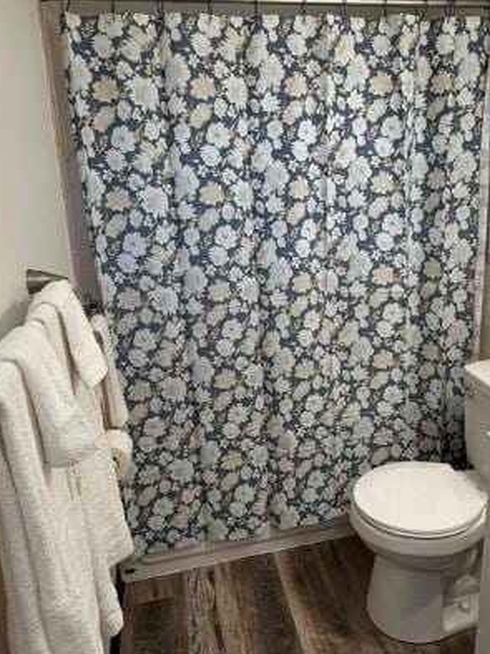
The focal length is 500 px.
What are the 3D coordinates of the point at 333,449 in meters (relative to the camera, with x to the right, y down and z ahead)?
(0.35, 0.47, 2.01)

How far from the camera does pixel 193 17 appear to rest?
148 cm

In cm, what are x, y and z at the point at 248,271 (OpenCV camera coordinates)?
(2, -20, 174)

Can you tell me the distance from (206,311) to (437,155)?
100 cm

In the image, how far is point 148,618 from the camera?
1.88 meters

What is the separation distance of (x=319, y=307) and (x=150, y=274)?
24.2 inches

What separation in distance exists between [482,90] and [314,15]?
64cm

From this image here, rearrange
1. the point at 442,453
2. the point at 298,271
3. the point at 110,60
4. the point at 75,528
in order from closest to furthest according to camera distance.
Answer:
the point at 75,528 < the point at 110,60 < the point at 298,271 < the point at 442,453

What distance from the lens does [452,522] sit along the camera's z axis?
1532mm

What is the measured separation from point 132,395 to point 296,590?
949mm

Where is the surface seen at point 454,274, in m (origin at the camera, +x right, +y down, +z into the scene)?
(0.79, -0.21, 1.84)

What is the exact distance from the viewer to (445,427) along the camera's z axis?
80.9 inches

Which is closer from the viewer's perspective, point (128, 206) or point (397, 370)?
point (128, 206)

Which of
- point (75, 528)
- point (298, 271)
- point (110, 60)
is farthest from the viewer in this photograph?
point (298, 271)

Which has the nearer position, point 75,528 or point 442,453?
point 75,528

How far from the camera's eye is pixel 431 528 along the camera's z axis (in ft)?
4.95

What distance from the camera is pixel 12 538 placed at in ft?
2.06

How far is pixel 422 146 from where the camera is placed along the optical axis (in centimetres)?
174

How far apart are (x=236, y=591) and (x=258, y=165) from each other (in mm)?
1550

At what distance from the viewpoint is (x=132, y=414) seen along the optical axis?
1815mm

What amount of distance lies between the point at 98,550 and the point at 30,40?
125cm

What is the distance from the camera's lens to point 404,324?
6.22ft

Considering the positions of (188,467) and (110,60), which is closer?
(110,60)
